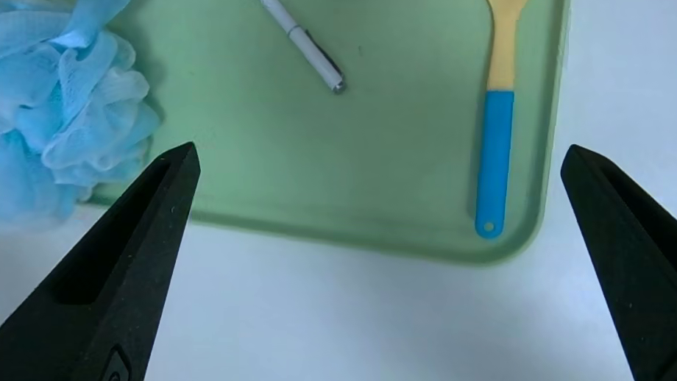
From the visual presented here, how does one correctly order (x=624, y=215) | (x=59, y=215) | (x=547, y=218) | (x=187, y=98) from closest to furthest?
1. (x=624, y=215)
2. (x=547, y=218)
3. (x=59, y=215)
4. (x=187, y=98)

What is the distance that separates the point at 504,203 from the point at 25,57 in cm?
26.5

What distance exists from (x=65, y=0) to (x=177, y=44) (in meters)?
0.104

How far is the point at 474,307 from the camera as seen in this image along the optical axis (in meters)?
0.272

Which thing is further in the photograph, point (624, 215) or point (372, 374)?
point (372, 374)

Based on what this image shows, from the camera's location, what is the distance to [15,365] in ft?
0.220

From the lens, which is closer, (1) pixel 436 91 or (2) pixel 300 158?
(1) pixel 436 91

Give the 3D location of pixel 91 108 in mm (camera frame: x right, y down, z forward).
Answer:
(-138, -46, 266)

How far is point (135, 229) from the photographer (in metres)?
0.097

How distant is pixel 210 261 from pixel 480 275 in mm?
174

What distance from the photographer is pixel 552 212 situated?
0.847ft

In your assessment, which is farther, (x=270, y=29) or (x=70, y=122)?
(x=270, y=29)

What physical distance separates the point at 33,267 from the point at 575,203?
0.392 m

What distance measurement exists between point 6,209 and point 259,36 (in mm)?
175

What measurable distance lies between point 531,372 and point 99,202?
302 mm

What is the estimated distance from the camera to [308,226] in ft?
0.975

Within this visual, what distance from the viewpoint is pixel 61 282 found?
82mm

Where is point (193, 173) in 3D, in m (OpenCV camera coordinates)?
(-0.038, -0.005, 0.126)

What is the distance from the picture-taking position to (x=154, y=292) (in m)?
0.098

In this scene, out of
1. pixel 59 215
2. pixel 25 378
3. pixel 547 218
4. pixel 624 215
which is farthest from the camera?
pixel 59 215

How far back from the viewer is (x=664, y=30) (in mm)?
238

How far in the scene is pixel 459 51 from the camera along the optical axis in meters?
0.265

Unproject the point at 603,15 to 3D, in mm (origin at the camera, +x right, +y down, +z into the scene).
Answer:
(137, -91, 246)
